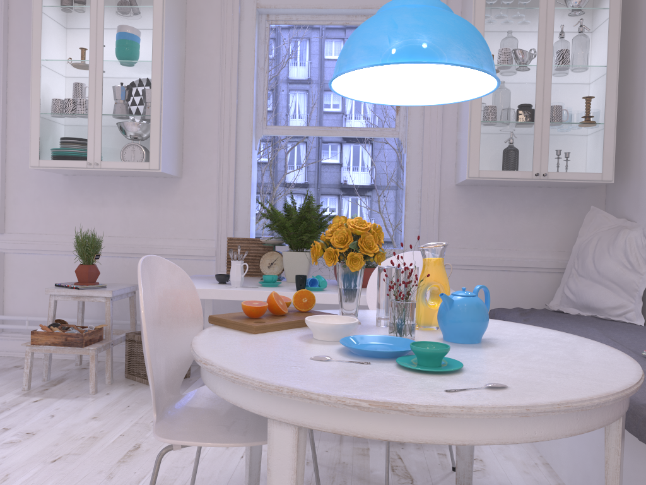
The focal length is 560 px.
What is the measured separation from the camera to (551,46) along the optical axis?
316cm

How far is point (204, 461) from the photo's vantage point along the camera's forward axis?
2.20 meters

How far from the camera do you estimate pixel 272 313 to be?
1.73 meters

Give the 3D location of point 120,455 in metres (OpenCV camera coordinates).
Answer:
(-0.81, 0.85, 2.23)

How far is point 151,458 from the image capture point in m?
2.21

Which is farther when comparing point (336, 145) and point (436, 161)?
point (336, 145)

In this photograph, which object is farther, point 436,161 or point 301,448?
point 436,161

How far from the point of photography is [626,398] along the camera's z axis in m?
1.20

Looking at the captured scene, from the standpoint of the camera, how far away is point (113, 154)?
3.35m

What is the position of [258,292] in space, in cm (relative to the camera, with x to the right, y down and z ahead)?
(-31, 24, 268)

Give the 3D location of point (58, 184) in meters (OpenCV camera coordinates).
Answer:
(-1.79, -0.39, 3.79)

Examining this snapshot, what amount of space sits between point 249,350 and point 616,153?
2969 millimetres

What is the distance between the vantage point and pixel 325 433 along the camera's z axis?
2536mm

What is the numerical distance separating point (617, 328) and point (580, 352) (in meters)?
1.52

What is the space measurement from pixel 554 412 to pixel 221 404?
91 cm

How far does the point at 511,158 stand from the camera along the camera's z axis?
319cm

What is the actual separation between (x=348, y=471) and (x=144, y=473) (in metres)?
0.76

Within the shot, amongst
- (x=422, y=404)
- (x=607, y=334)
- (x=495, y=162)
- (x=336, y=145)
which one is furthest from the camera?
(x=336, y=145)

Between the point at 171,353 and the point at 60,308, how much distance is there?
2632 mm

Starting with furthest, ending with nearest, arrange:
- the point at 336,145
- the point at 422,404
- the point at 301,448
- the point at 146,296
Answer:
the point at 336,145, the point at 146,296, the point at 301,448, the point at 422,404

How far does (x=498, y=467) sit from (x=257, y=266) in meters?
1.76

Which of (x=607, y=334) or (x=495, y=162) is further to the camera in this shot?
(x=495, y=162)

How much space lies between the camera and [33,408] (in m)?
2.75
